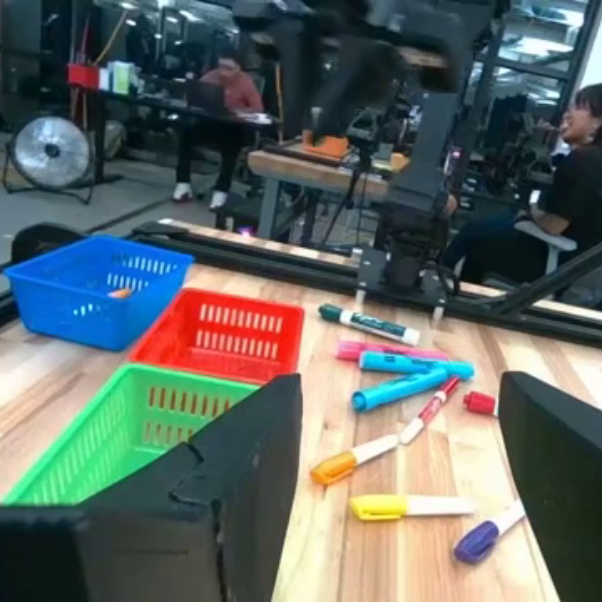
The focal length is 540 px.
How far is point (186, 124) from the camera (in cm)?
363.2
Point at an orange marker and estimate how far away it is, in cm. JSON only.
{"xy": [336, 467], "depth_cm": 37.9}
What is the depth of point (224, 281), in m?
0.69
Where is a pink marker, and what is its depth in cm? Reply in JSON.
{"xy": [350, 348], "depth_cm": 56.4}
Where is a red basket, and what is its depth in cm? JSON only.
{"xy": [221, 335], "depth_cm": 51.0}
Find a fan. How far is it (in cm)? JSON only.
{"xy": [49, 147], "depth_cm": 350.7}
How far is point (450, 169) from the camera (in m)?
0.68
